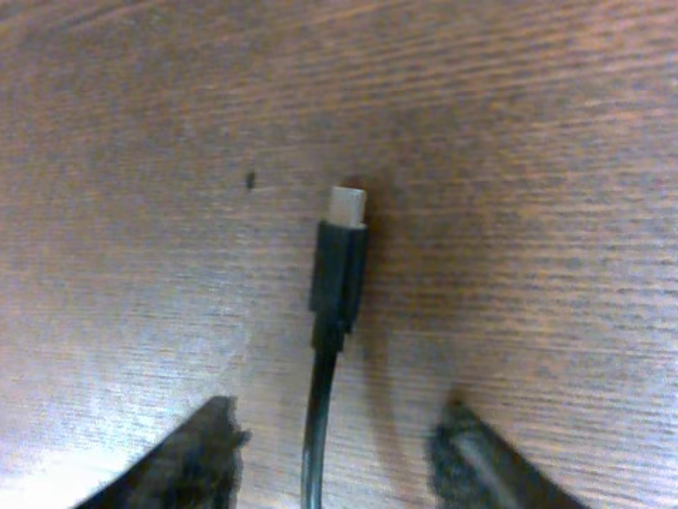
Input: What's the length of the vector from point x=528, y=94 to point x=641, y=167 (inches)? Return JSON.
Output: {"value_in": 0.8}
Input: How much distance separates the camera from point x=528, y=94 (inches)? Return JSON.
Output: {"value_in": 2.8}
Input: What is the range offset of point x=297, y=255 behind point x=661, y=150 (inches)? Return JSON.
Output: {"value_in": 1.3}
Input: Order point x=79, y=139 and point x=641, y=167 by distance to the camera: which is closest? Return JSON.
Output: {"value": "point x=641, y=167"}
Input: Please identify which of point x=536, y=440 and point x=28, y=122 is nearest the camera. Return JSON.
Output: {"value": "point x=536, y=440"}
Input: Estimate, in the real 3D scene, the distance from point x=79, y=139 to point x=28, y=122. Give it in inches. Return JSON.
Output: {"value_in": 0.7}
